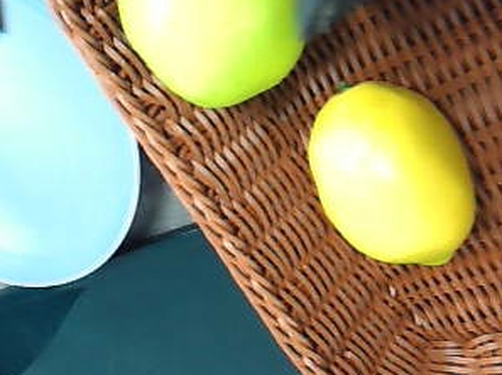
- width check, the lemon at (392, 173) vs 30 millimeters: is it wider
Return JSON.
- {"value": true}
